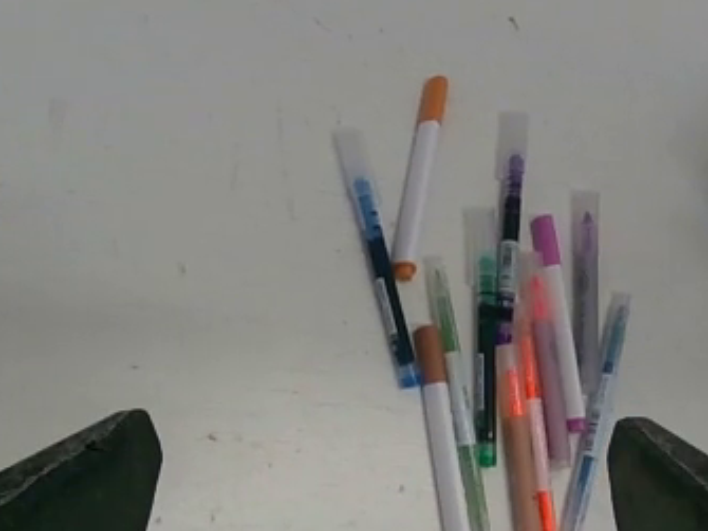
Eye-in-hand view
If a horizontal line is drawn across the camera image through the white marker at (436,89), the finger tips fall below it.
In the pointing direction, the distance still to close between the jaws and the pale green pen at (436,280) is 223 millimetres.
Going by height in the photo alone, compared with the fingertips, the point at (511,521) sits lower.
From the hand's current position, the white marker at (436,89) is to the right.
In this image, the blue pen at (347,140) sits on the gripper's left.
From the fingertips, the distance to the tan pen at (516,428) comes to 288 millimetres.
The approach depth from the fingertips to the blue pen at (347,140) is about 282 millimetres.
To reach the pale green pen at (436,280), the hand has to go right.
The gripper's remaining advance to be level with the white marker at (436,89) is 323 millimetres.
